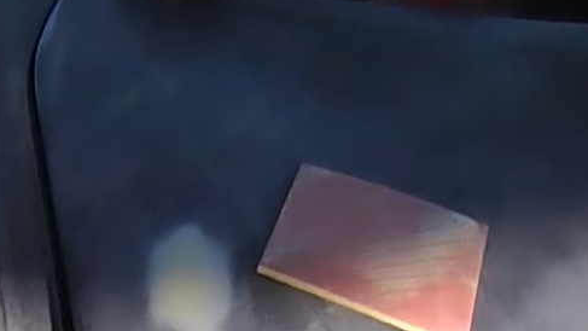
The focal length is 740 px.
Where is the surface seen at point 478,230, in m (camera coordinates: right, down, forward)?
(0.094, 0.033, 0.384)

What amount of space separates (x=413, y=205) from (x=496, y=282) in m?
0.055

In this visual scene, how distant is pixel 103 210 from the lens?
14.85 inches

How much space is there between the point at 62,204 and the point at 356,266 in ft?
0.514

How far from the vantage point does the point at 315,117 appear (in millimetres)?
416

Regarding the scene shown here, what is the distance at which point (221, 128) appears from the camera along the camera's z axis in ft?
1.340

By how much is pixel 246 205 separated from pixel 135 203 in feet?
0.194

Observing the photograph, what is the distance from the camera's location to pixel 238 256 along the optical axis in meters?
0.355

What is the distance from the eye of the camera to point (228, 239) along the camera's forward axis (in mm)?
361

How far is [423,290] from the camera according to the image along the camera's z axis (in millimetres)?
352

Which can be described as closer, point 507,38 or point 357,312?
point 357,312

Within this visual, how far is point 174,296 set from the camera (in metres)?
0.345

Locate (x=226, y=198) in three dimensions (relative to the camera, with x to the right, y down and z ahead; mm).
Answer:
(-35, 17, 375)

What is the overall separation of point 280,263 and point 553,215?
0.156m

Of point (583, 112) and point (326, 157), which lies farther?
point (583, 112)

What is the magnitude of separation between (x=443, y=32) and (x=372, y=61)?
62 mm

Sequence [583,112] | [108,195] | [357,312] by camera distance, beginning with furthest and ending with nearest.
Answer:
[583,112] → [108,195] → [357,312]

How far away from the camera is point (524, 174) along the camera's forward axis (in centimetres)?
41.9

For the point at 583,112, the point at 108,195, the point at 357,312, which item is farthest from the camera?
the point at 583,112

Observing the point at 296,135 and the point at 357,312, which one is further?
the point at 296,135

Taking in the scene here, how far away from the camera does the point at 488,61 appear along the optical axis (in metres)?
0.470

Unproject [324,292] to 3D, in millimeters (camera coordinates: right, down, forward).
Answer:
(14, 59, 343)

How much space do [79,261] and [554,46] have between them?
0.322m
